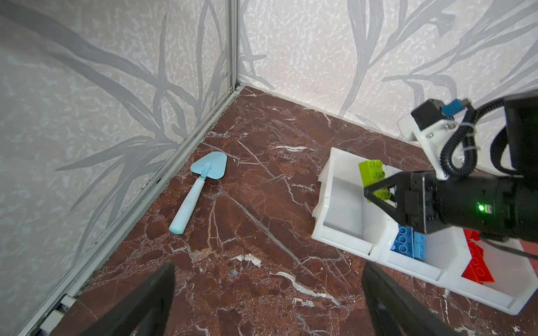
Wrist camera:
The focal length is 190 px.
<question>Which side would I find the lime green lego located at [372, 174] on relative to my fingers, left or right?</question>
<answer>right</answer>
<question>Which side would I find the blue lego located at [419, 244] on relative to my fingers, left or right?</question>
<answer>right</answer>
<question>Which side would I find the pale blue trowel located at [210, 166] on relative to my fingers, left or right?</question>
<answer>left</answer>
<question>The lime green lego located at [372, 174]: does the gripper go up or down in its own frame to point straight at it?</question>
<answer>down</answer>
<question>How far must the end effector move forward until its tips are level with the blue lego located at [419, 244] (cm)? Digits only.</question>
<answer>19.9</answer>
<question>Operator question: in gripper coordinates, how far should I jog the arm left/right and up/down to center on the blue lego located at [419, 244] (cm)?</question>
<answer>right: 29.8; down: 20.1</answer>
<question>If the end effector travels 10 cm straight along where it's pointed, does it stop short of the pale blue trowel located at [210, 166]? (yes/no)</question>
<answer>yes</answer>
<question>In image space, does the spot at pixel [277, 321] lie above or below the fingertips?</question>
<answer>below</answer>
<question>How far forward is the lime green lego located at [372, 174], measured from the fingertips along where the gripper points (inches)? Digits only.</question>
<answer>8.2</answer>
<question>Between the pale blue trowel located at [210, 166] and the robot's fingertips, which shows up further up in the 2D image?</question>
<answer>the pale blue trowel located at [210, 166]</answer>
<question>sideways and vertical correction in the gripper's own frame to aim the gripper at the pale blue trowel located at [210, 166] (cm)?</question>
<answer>left: 11.9; down: 9.1</answer>
